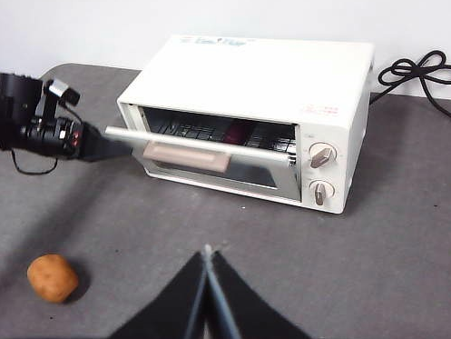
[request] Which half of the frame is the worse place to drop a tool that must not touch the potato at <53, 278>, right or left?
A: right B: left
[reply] B
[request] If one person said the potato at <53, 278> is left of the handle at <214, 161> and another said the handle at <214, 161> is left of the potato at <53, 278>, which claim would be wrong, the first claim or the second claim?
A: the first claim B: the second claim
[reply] B
